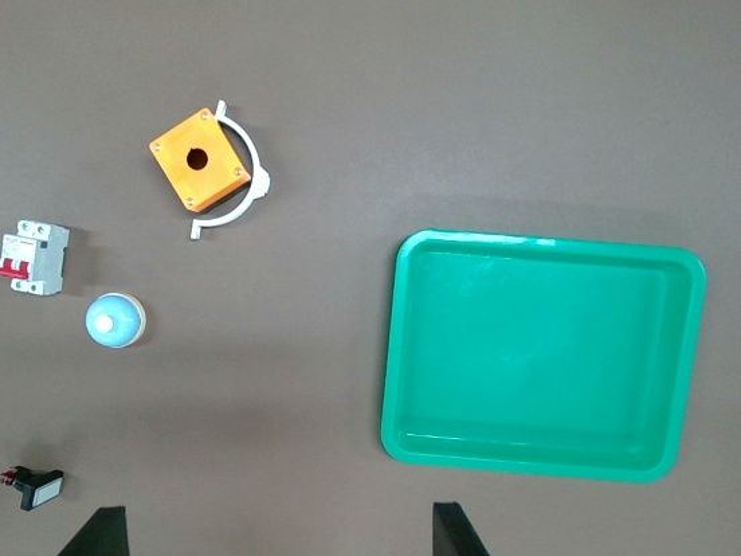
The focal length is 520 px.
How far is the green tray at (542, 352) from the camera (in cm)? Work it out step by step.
Real size ≈ 32.6 cm
Edge pixels: (390, 344), (691, 367)
Size in pixels = √((691 − 390)² + (367 − 344)²) = 302 px
Depth = focal length × real size ÷ size in pixels = 520 × 32.6 ÷ 302 = 56.1 cm
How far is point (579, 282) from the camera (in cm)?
57.9
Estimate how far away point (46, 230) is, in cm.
56.1
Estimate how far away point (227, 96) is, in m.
0.57
